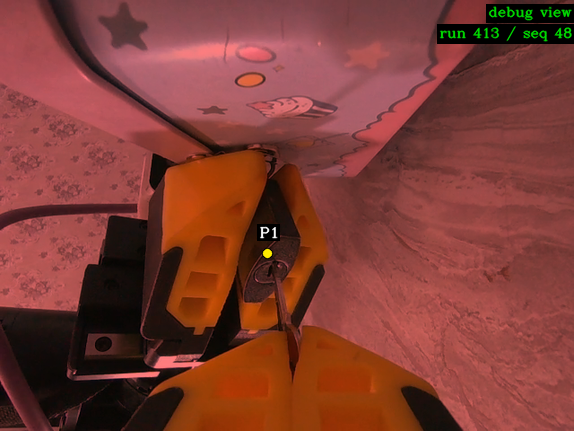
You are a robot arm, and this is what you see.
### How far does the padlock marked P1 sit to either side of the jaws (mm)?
left by 7 millimetres

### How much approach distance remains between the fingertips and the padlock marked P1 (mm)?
20 millimetres

